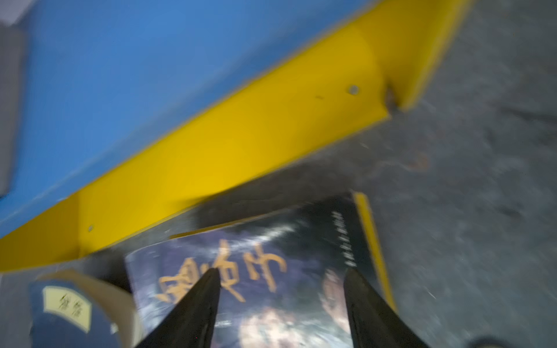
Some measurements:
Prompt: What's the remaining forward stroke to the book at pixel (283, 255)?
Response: Approx. 5.2 centimeters

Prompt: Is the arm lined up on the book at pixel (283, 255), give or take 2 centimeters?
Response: Nope

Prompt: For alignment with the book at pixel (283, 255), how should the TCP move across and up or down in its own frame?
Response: 0.4 centimeters to the right and 4.4 centimeters down

